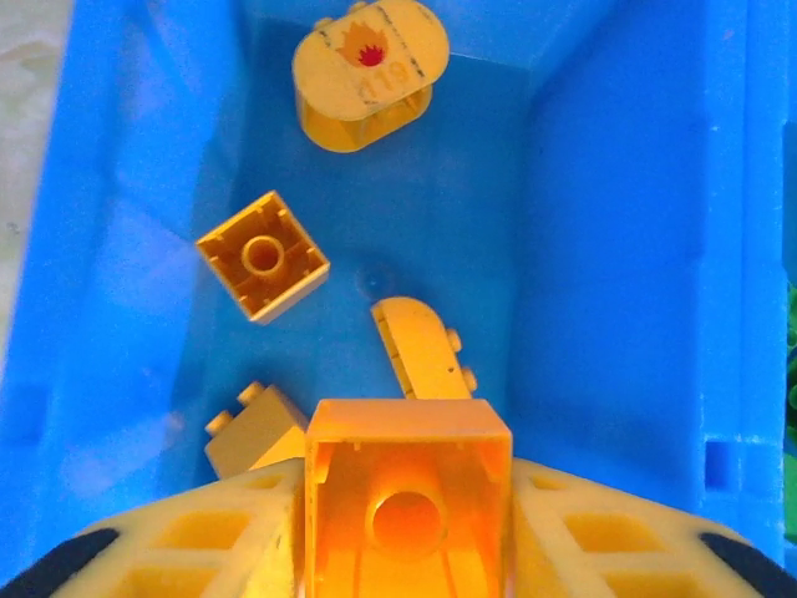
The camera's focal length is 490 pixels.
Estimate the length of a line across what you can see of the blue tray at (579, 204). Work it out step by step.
Actual size: about 16.4 cm
Edge pixels: (21, 289), (785, 289)
Size in the image = 785 - 21 = 764 px
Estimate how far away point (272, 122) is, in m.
0.21
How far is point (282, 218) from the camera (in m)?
0.17
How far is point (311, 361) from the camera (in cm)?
20.2
